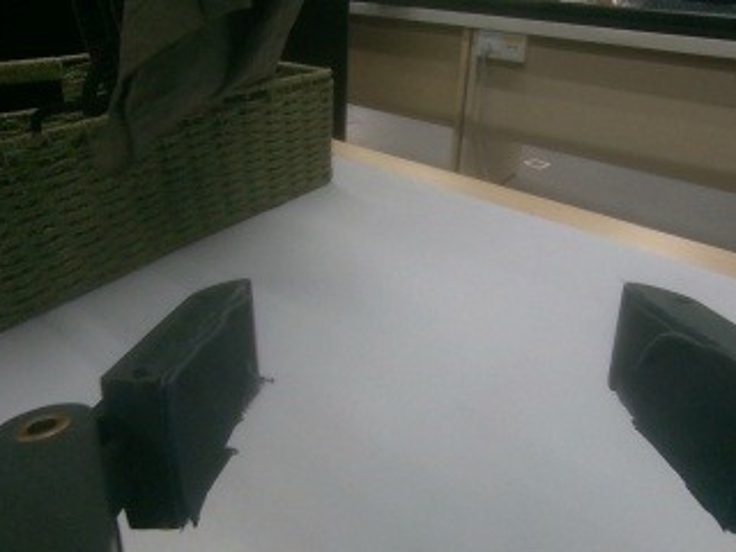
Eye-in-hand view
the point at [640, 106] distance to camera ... 141.3 centimeters.
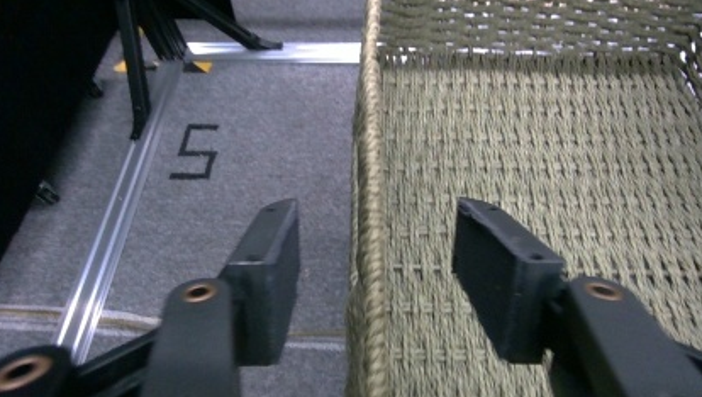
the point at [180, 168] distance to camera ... 102.6 centimeters.
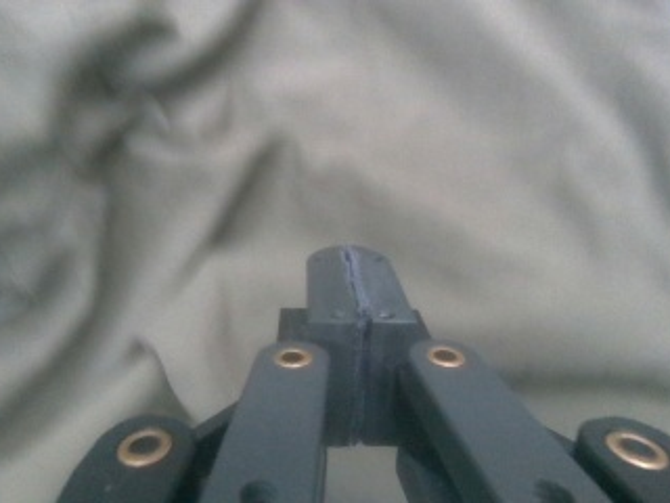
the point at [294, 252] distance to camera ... 17.6 centimeters.
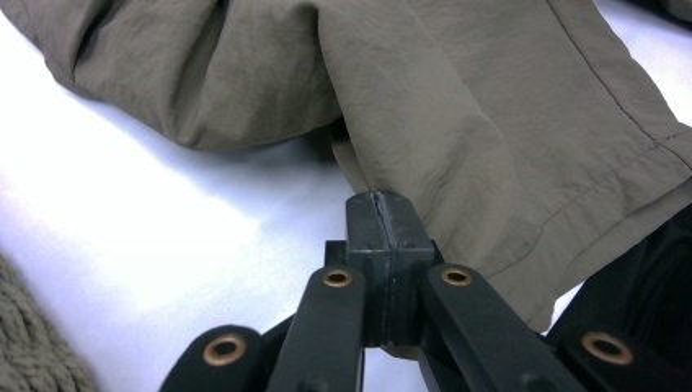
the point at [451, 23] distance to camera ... 19.5 centimeters.
